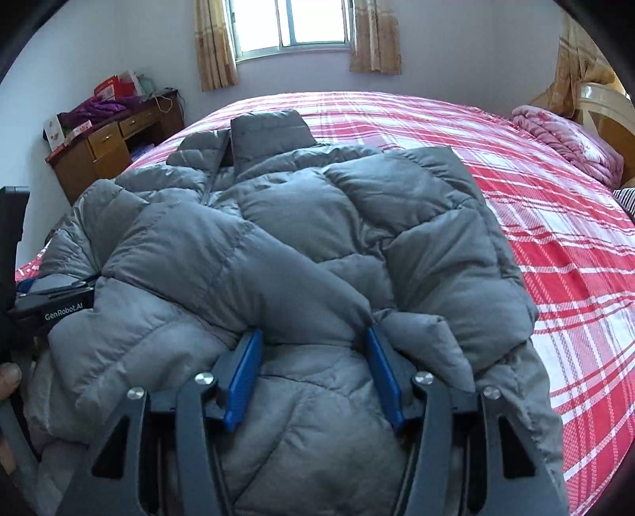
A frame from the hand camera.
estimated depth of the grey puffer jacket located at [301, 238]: 15 cm
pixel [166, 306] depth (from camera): 10 cm
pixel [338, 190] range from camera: 17 cm
